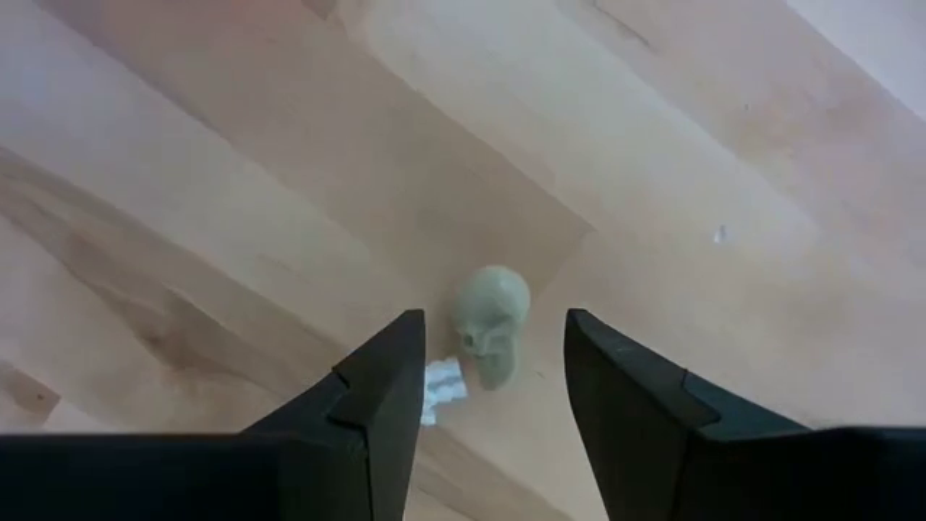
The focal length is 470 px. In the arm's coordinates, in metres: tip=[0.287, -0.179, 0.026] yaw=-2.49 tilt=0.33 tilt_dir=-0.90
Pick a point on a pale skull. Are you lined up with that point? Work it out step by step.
Pale skull: at (492, 301)
Where the gripper would land: (497, 318)
Gap right in the image ≈ -0.001 m
Gap up in the image ≈ 0.005 m
Image right, in the arm's axes = (cos(yaw), sin(yaw)) = (cos(-2.49), sin(-2.49)) = (-0.795, -0.606)
Image up, in the arm's axes = (-sin(yaw), cos(yaw)) = (0.606, -0.795)
Move = gap right × image right + gap up × image up = -0.001 × (-0.795, -0.606) + 0.005 × (0.606, -0.795) = (0.004, -0.003) m
Target = tip + move = (0.287, -0.179) + (0.004, -0.003) = (0.291, -0.182) m
Distance to move = √(0.004² + (-0.003)²) = 0.005 m
Lined up (within 0.02 m)? 0.005 < 0.02, so yes
